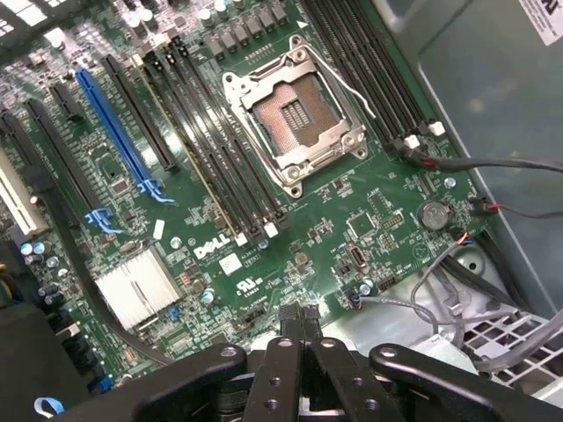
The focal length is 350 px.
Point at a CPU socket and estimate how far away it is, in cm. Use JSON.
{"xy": [292, 107], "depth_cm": 24.9}
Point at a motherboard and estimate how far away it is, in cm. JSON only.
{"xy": [212, 140], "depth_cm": 24.8}
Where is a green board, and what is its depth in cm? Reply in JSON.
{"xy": [358, 202], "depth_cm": 25.3}
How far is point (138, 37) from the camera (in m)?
0.25
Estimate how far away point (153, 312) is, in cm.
24.1
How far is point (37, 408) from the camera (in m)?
0.16
